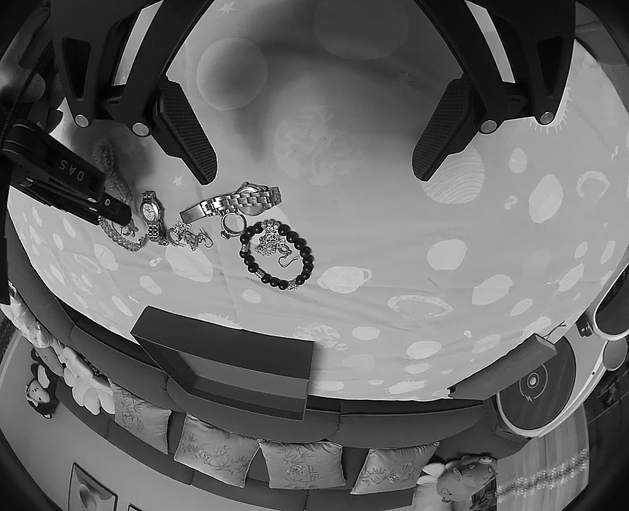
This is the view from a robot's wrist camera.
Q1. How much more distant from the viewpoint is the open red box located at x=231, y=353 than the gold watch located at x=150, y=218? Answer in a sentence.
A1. Taking the gold watch located at x=150, y=218 as the reference, the open red box located at x=231, y=353 is farther away by 0.067 m.

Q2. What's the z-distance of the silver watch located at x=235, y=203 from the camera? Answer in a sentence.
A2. From where the picture was taken, the silver watch located at x=235, y=203 is about 0.164 m away.

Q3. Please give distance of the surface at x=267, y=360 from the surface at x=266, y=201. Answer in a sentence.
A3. Between the surface at x=267, y=360 and the surface at x=266, y=201, the distance is 0.174 m.

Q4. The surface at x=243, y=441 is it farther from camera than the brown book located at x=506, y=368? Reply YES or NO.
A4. YES.

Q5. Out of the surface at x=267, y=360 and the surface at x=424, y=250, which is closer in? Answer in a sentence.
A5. In the comparison between the surface at x=267, y=360 and the surface at x=424, y=250, the closer to the camera is the surface at x=424, y=250.

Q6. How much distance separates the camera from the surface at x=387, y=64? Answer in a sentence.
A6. The surface at x=387, y=64 sits 0.102 m from the camera.

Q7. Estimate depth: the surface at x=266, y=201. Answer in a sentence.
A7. Looking through the camera, the surface at x=266, y=201 is about 0.162 m away.

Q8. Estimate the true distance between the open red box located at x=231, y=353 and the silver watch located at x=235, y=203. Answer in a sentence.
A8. The real-world distance between the open red box located at x=231, y=353 and the silver watch located at x=235, y=203 is approximately 0.173 m.

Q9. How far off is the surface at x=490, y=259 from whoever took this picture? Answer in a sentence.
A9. From the lens, the surface at x=490, y=259 is about 0.172 m away.

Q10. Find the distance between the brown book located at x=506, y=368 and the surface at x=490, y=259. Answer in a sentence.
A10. The direct distance between the brown book located at x=506, y=368 and the surface at x=490, y=259 works out to 0.288 m.

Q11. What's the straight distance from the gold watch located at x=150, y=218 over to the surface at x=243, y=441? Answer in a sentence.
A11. The distance from the gold watch located at x=150, y=218 to the surface at x=243, y=441 is 1.279 m.

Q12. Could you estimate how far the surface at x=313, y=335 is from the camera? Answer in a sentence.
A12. The distance between the camera and the surface at x=313, y=335 comes out to 0.260 m.

